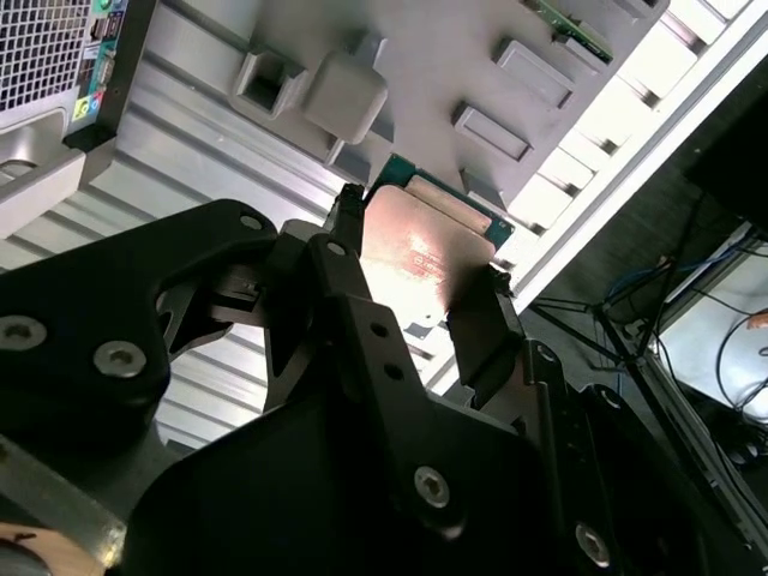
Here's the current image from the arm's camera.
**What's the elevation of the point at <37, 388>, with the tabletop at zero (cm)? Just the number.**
31.1

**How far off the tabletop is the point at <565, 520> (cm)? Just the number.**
31.1

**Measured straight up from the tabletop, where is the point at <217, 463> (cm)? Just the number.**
31.3

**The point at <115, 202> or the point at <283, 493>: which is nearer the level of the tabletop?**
point at <115, 202>

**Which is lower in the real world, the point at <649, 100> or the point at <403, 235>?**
point at <649, 100>

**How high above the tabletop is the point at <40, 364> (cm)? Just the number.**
30.8

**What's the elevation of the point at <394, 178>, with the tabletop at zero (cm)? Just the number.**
22.0

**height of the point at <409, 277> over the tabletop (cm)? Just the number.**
22.2

